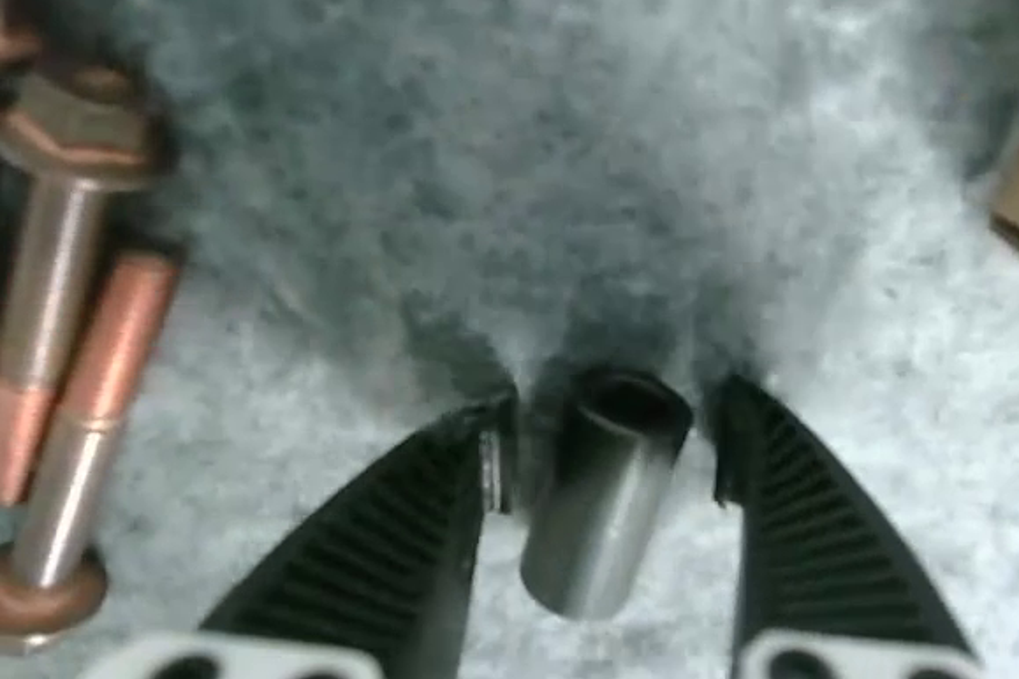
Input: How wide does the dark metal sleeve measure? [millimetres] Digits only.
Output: 15
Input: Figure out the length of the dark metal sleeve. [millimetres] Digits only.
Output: 36
